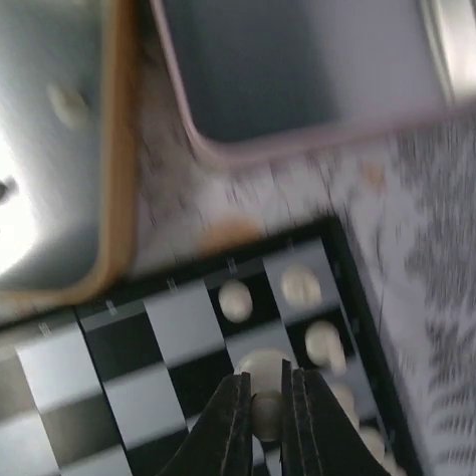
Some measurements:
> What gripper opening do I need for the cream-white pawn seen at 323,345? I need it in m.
0.018 m.
